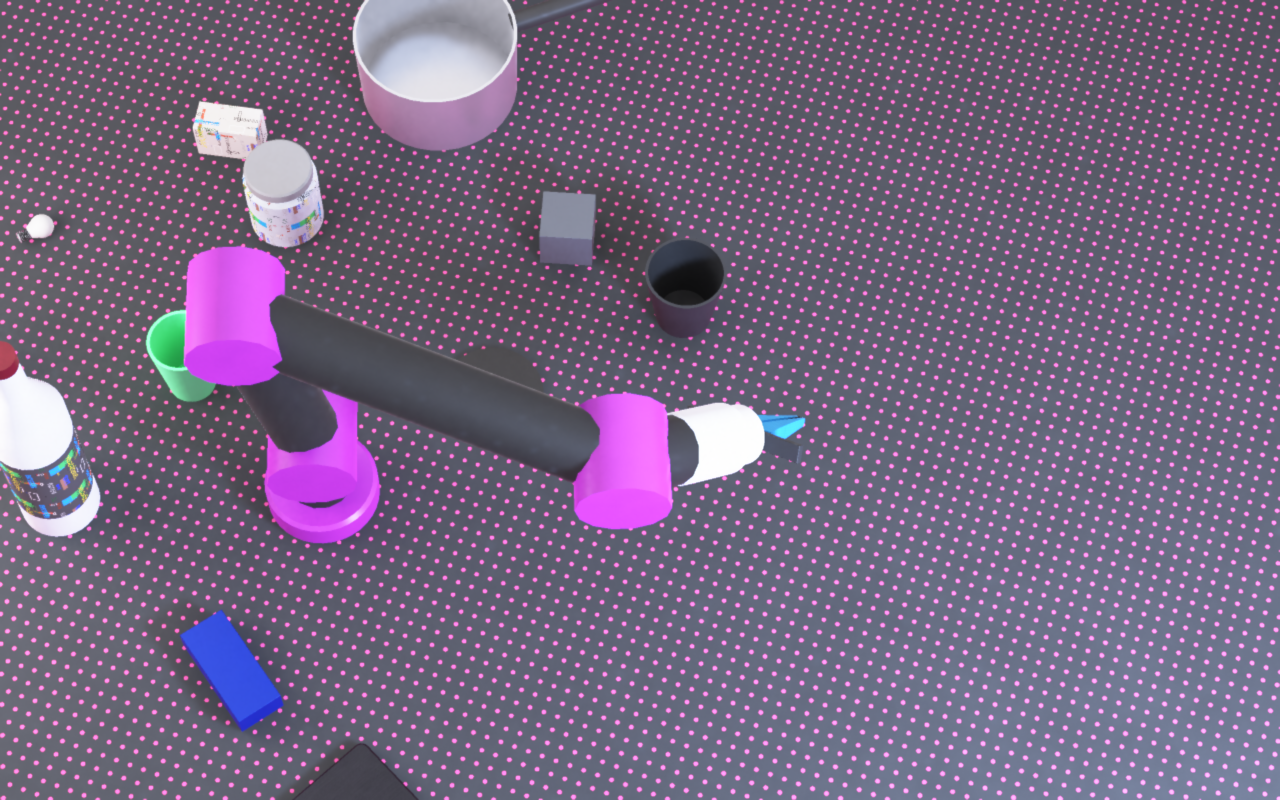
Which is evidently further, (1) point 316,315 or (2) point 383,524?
(2) point 383,524

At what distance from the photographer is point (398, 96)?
8.694 ft

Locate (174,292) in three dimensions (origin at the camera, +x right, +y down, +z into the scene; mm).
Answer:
(-476, -110, 2649)

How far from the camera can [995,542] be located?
2537 mm

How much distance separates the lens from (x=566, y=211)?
8.656 feet

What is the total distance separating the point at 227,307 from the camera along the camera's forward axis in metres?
2.182

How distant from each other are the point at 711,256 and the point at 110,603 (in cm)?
68.0

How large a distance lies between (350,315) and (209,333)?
0.472 metres

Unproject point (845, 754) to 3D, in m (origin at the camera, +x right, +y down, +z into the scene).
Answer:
(0.193, 0.333, 2.435)

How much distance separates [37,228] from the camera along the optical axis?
265.7 cm

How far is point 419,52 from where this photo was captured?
2.784m

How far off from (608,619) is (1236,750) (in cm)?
60.6

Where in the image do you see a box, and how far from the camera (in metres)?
(228, 130), 2.681 metres

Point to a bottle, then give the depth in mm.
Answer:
(42, 453), 2370 mm

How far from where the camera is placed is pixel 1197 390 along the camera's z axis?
2.617 metres

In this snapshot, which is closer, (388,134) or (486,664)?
(486,664)

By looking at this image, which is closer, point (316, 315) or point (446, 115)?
point (316, 315)

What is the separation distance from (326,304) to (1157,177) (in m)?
0.880

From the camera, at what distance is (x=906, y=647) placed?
248.5cm
